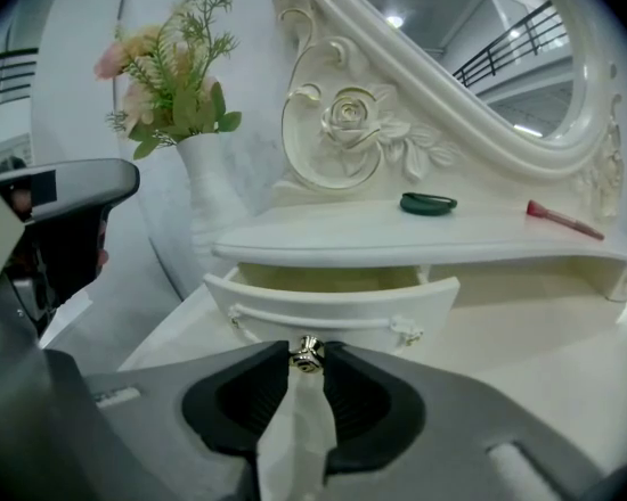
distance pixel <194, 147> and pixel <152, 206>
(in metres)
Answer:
0.357 m or so.
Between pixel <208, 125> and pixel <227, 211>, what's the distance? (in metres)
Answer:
Around 0.104 m.
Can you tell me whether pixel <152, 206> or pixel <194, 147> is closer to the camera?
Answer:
Looks like pixel <194, 147>.
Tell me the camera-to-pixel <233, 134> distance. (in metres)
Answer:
Roughly 0.231 m.
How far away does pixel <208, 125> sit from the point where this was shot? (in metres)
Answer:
0.150 m from the camera.
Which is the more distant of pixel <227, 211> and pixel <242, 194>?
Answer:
Pixel <242, 194> is farther.
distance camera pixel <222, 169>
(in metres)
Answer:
Roughly 0.189 m.
